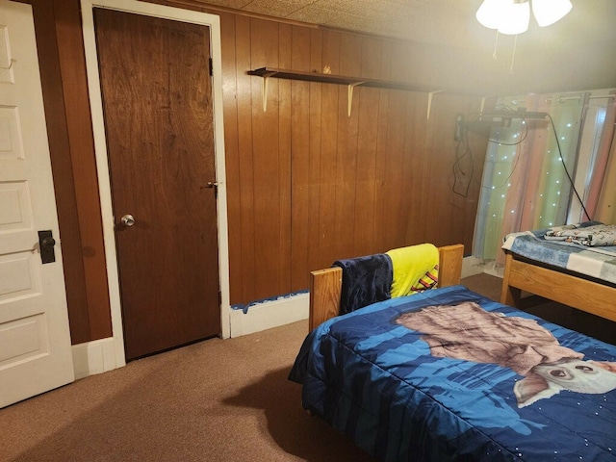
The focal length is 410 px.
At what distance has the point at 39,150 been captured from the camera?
2.07 meters

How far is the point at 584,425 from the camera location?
1.24 m

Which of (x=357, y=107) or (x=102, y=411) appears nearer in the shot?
(x=102, y=411)

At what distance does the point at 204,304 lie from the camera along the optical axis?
284 cm

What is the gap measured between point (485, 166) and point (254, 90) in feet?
8.57

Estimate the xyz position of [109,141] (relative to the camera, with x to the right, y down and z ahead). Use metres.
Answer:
(-1.13, -0.51, 2.31)

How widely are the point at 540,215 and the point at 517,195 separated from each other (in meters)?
0.28

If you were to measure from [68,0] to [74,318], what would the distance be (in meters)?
1.73

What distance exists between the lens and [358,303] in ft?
7.01

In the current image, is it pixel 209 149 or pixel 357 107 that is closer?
pixel 209 149

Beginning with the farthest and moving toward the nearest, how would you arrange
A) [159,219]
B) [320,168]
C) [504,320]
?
[320,168]
[159,219]
[504,320]

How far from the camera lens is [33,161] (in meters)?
2.06

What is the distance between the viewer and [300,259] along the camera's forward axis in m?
3.22

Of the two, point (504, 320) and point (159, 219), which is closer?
point (504, 320)

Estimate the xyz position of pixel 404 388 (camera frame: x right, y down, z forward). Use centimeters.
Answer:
(35, 57, 147)

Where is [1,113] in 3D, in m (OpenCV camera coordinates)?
(-1.47, -0.56, 1.95)

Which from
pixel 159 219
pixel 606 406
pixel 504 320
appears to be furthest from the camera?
pixel 159 219

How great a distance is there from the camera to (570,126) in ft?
11.5

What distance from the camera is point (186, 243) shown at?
2678 mm

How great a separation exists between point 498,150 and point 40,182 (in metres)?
3.83

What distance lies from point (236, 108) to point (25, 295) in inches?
64.2

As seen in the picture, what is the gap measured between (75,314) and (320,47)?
94.3 inches

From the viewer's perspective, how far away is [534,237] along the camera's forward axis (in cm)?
278
